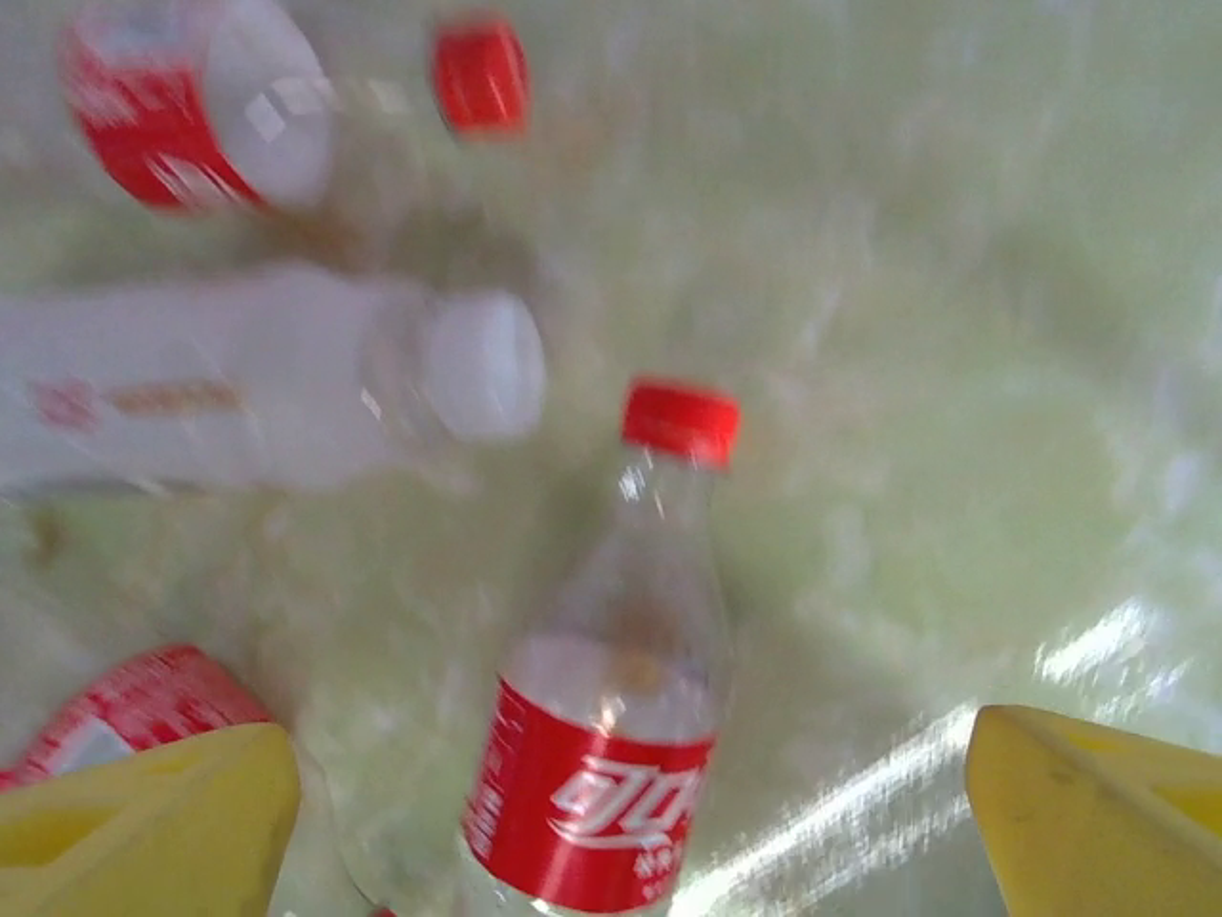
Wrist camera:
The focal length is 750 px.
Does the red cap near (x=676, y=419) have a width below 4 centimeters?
Yes.
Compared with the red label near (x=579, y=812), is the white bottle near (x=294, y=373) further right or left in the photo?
left
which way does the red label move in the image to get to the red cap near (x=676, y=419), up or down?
up
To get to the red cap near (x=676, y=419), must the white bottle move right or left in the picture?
right
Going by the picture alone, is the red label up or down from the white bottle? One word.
down
